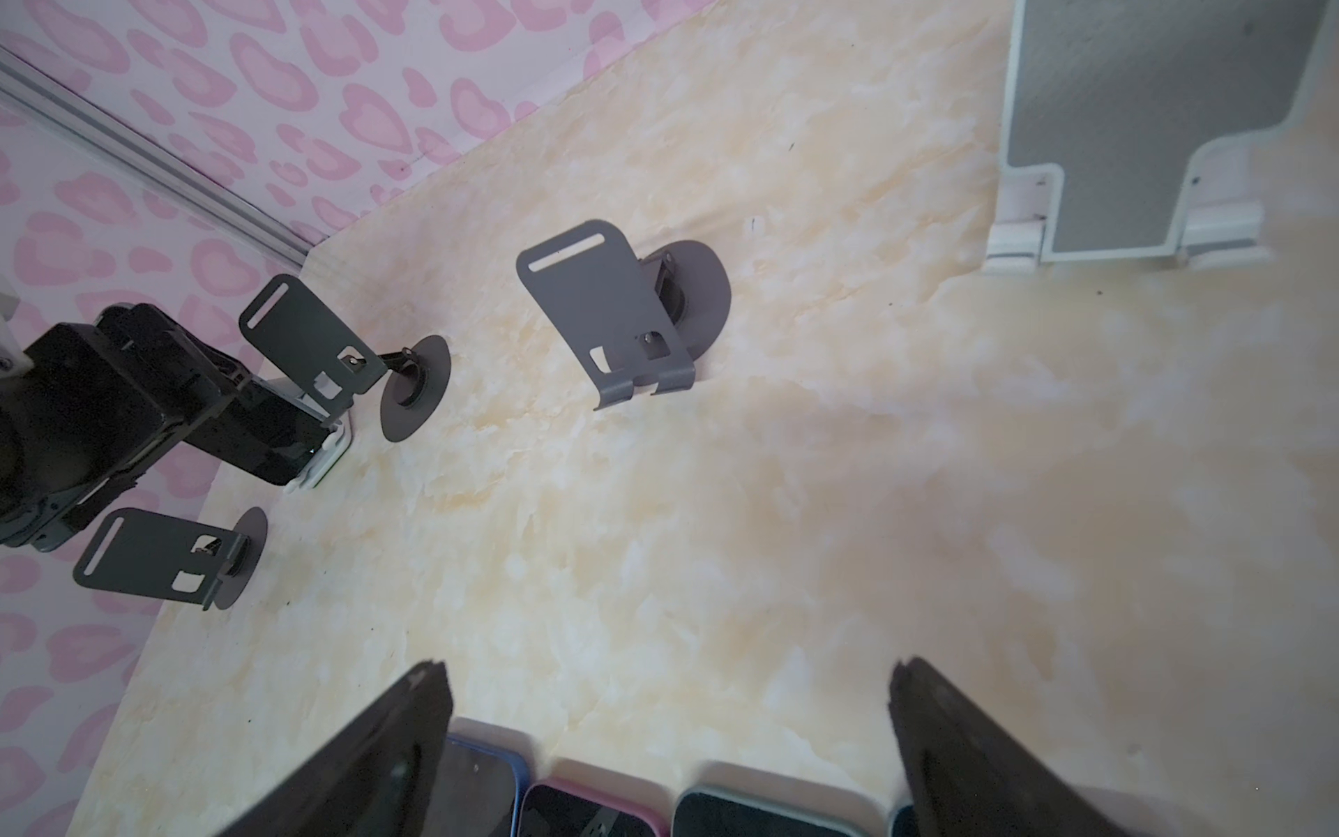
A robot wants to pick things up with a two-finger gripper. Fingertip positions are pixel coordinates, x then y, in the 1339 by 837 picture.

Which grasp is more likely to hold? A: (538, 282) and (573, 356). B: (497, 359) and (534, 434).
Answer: A

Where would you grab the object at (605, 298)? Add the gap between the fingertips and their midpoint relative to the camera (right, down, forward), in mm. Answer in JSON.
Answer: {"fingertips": [[528, 332], [679, 261]], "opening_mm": 85, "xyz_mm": [-31, -51, 214]}

